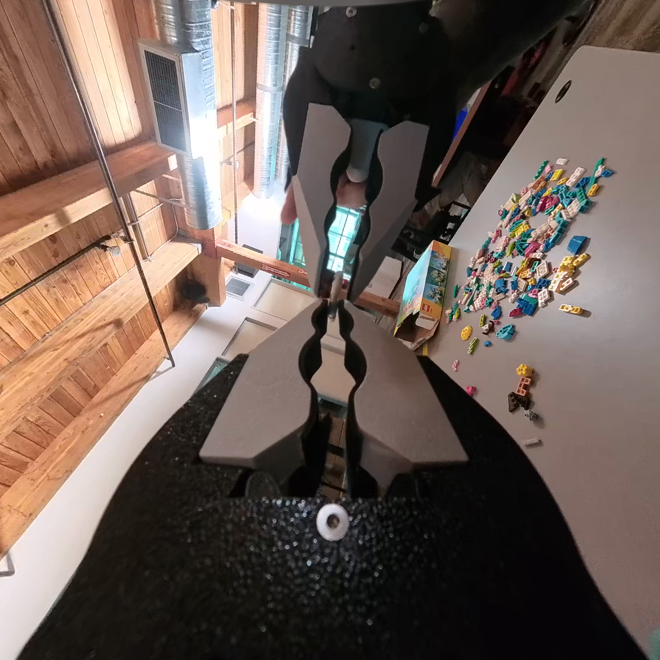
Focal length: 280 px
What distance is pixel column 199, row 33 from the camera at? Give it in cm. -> 206.6
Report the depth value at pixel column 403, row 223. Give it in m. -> 0.147
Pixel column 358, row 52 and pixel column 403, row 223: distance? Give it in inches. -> 3.6
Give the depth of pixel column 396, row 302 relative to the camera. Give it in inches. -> 166.2
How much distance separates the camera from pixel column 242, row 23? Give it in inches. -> 148.8
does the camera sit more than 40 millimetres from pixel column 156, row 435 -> yes
